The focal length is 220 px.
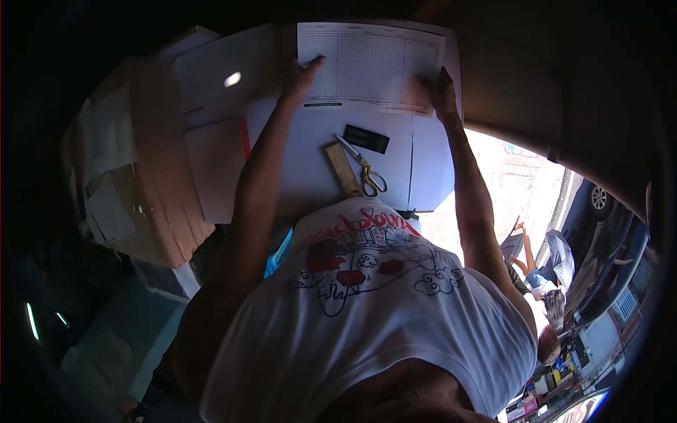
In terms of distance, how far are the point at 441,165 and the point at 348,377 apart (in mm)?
608

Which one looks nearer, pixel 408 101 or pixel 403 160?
pixel 408 101

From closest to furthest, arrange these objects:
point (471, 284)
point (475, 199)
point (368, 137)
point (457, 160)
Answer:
point (471, 284)
point (475, 199)
point (457, 160)
point (368, 137)

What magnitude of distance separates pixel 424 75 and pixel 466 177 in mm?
247

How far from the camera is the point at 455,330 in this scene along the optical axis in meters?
0.160

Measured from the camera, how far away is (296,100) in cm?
38.9

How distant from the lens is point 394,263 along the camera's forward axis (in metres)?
0.262

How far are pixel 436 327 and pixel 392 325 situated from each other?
0.045 metres

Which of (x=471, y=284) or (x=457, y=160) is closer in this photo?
(x=471, y=284)

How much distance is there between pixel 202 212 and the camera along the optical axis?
0.640 metres

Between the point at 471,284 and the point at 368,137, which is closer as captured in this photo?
the point at 471,284

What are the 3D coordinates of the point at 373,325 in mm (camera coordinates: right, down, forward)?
(39, 111, 174)

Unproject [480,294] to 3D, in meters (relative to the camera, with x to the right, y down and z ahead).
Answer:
(0.179, 0.107, 0.198)

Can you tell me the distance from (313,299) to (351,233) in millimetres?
148

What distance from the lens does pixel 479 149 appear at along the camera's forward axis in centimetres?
157.3

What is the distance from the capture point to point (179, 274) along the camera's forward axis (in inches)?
35.53

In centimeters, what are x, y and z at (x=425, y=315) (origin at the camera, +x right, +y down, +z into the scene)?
(9.2, 10.8, 17.6)

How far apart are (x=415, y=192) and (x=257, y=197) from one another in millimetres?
460

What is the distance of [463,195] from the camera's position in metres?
0.372

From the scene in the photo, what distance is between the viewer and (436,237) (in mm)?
1746

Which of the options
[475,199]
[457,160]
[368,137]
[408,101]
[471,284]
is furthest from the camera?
[368,137]

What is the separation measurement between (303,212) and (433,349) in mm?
587

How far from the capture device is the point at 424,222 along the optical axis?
1709 mm
